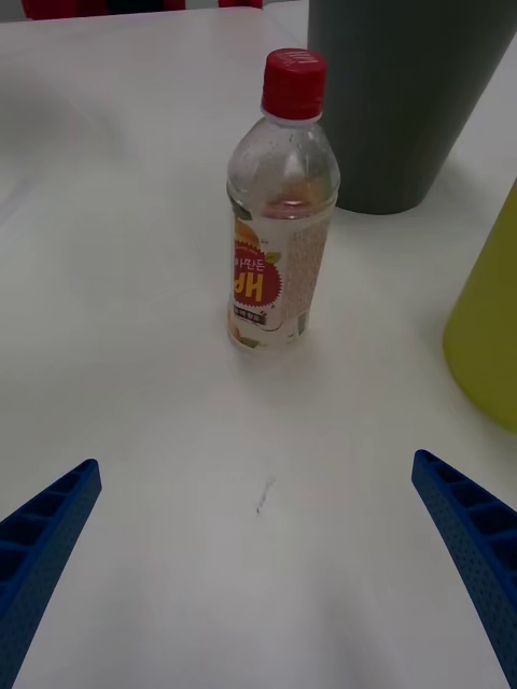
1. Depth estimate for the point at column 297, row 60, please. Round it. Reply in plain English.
Relative to the camera, the point at column 297, row 60 sits at a depth of 0.20 metres.
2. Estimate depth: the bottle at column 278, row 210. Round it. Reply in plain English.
From the viewpoint of this photo, the bottle at column 278, row 210 is 0.24 metres away.
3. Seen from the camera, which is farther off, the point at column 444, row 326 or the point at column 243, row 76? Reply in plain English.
Between the point at column 444, row 326 and the point at column 243, row 76, the one lying at greater depth is the point at column 243, row 76.
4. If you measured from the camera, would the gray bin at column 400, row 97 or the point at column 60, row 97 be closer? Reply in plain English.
Looking at the gray bin at column 400, row 97 and the point at column 60, row 97, the camera sits closer to the gray bin at column 400, row 97.
